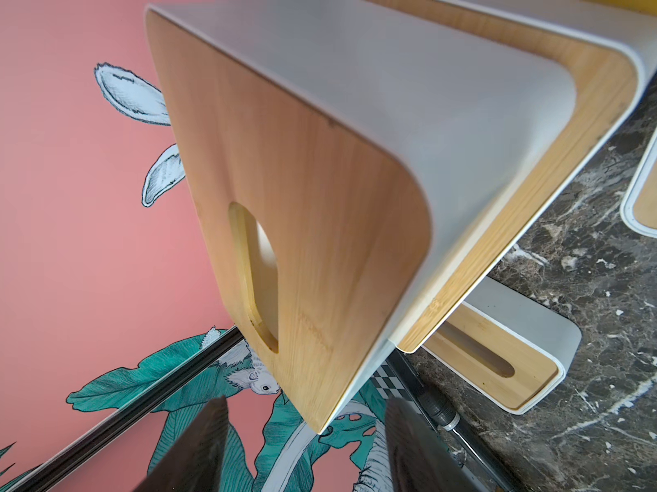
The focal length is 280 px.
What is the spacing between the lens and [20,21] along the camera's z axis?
0.203 meters

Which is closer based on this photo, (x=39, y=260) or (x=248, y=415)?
(x=39, y=260)

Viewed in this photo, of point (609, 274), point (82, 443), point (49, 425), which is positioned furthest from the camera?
point (82, 443)

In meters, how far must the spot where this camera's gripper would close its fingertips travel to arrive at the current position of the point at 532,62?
0.131

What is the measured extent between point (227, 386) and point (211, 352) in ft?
0.303

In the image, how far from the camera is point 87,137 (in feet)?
0.914

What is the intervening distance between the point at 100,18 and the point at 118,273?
1.013 ft

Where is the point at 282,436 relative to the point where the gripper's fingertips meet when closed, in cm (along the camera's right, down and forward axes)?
(-10.0, 35.7, 52.5)

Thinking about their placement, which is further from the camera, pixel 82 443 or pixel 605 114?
pixel 82 443

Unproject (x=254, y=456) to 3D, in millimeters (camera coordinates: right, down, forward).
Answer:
(-166, 436, 585)

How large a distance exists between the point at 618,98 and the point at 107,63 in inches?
14.68

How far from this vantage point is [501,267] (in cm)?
36.0

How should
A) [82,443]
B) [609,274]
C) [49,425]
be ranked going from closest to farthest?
[609,274]
[49,425]
[82,443]

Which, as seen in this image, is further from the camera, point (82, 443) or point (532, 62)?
point (82, 443)

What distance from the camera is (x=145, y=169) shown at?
343 mm

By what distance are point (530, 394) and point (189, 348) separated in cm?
65.1

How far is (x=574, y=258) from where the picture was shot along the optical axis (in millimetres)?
301

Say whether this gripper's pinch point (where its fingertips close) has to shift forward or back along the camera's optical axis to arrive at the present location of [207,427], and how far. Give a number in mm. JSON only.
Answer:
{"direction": "back", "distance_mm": 21}

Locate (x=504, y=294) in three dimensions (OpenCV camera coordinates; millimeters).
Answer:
(202, 53, 340)

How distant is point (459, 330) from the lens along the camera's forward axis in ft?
1.246

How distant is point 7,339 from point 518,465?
0.801 m

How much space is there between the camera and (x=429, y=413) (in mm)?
535

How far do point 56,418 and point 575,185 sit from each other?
0.834 m

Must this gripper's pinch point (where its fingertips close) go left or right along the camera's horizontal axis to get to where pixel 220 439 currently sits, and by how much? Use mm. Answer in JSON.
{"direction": "left", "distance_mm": 25}

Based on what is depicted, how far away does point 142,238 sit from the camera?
0.395 meters

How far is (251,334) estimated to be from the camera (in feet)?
0.640

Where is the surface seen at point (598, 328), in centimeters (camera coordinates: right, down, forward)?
(28.0, 8.1, 31.5)
